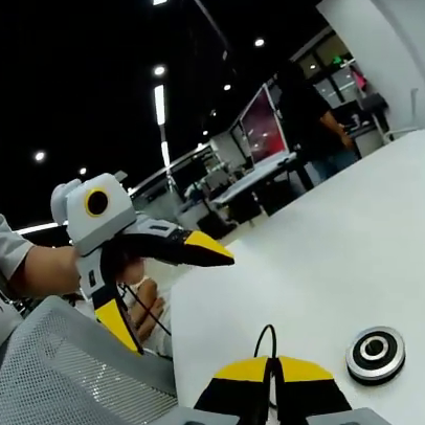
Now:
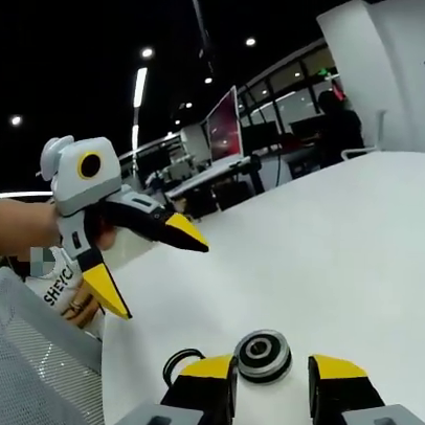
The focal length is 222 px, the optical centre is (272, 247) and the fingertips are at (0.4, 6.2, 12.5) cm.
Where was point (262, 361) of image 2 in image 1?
[377, 362]
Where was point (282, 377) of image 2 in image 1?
[396, 376]
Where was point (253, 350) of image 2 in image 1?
[368, 350]
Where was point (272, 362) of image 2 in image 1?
[389, 363]
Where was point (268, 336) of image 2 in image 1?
[384, 334]
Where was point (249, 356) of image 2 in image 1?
[364, 357]
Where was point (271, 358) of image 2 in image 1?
[388, 359]
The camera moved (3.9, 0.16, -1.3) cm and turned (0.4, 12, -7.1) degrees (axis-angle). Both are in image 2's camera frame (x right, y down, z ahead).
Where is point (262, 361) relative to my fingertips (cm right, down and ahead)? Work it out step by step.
Same point in image 1: (377, 362)
Lens distortion: too large to triangulate
Depth by eye: about 13.8 cm
Right of the camera: about -0.7 cm
Down from the camera: about 7.8 cm
Offset = (right, down, depth) - fingertips = (-0.7, 7.8, 13.8) - (0.4, 6.2, 12.5) = (-1.1, 1.6, 1.3) cm
Would closing now pinch that exact spot? maybe
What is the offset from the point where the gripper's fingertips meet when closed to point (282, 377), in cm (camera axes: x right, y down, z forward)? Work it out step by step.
Same point in image 1: (396, 376)
Lens distortion: too large to triangulate
Depth by eye: about 14.1 cm
Right of the camera: about 0.7 cm
Down from the camera: about 9.4 cm
Offset = (right, down, depth) - fingertips = (0.7, 9.4, 14.1) - (0.4, 6.2, 12.5) = (0.3, 3.2, 1.6) cm
Would closing now pinch that exact spot? no
